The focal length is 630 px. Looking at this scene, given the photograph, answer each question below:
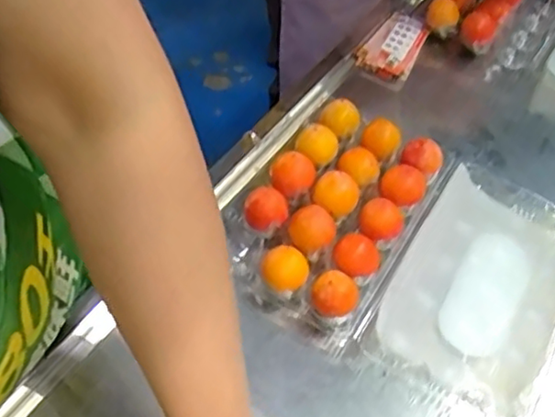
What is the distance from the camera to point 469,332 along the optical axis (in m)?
0.516

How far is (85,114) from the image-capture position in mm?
295

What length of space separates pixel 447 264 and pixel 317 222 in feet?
0.411

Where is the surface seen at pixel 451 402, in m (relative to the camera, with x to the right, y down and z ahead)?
(0.137, 0.152, 0.484)

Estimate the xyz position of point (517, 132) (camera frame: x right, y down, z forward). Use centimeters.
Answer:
(26.3, -8.3, 67.3)

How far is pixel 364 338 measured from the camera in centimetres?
49.5

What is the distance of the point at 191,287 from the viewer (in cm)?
31.7

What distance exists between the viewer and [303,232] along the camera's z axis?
53.4 cm

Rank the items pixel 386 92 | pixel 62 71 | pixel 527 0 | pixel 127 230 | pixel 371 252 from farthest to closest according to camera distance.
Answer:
pixel 527 0 → pixel 386 92 → pixel 371 252 → pixel 127 230 → pixel 62 71

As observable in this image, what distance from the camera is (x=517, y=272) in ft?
1.822

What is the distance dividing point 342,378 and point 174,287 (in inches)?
9.28

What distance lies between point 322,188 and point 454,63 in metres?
0.312

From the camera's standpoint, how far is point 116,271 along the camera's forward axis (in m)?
0.324

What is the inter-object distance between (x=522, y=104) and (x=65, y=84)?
1.940 feet

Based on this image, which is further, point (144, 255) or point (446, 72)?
point (446, 72)

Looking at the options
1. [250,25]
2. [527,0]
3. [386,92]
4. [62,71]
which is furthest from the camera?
[250,25]

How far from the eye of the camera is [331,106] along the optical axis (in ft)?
2.038

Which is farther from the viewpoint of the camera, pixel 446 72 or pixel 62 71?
pixel 446 72

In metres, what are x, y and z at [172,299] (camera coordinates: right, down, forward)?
(-0.052, 0.045, 0.318)

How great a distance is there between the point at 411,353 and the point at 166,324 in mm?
245

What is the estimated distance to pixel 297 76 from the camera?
0.903m

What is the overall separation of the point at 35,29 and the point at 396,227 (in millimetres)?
362

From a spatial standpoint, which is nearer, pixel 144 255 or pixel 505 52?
pixel 144 255
